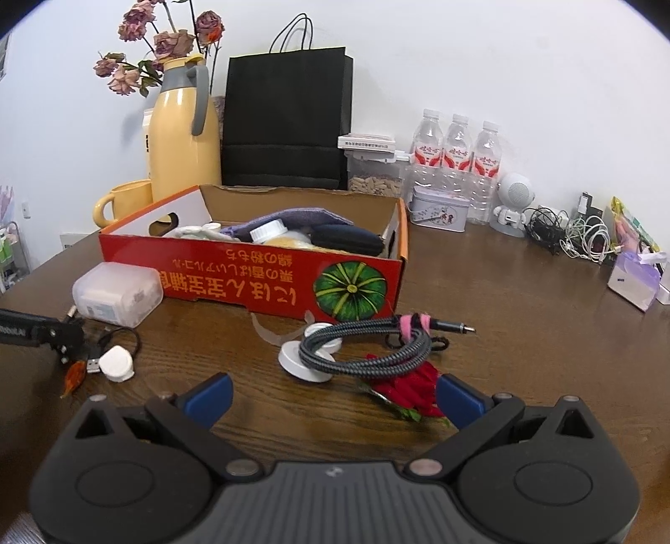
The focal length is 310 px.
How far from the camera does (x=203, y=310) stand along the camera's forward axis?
10.96 inches

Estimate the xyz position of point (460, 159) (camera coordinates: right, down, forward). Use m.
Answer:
(0.249, -0.230, 0.562)

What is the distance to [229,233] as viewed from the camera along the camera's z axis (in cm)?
34.6

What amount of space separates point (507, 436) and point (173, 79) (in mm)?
621

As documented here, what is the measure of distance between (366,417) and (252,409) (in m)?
0.074

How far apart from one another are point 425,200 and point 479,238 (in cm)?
12.2

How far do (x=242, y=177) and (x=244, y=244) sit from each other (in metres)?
0.419

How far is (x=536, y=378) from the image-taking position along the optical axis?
21.7cm

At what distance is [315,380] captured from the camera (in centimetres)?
19.6

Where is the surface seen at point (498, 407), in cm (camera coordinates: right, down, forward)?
(4.8, 3.8, 7.6)

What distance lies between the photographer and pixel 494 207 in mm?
606

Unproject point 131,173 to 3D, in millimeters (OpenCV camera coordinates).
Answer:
(-619, -317, 777)

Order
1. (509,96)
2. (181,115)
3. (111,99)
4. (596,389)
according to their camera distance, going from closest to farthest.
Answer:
(596,389), (181,115), (509,96), (111,99)

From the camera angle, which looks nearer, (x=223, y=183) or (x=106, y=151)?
(x=223, y=183)

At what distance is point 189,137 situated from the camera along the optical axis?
454 millimetres

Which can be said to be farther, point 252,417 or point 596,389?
point 596,389

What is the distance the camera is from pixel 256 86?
1.732ft

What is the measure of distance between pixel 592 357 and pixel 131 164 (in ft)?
3.670

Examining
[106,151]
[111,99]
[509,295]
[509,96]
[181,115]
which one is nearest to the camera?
[509,295]

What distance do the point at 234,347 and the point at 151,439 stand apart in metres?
0.170

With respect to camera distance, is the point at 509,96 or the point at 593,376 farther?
the point at 509,96

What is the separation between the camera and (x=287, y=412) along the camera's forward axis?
18.5 cm

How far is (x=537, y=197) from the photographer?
59.6 centimetres
